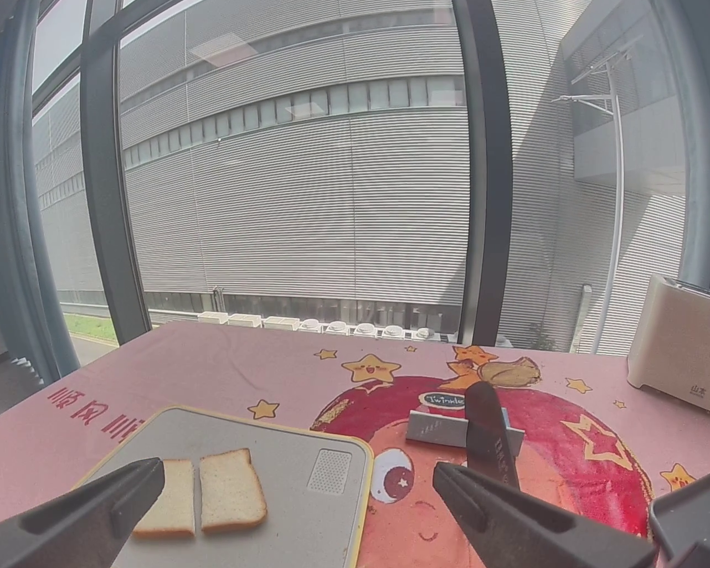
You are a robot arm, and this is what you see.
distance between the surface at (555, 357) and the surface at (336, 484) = 16.6in
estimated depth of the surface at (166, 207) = 40.1in
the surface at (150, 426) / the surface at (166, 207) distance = 41.6in
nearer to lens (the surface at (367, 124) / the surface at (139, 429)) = the surface at (139, 429)
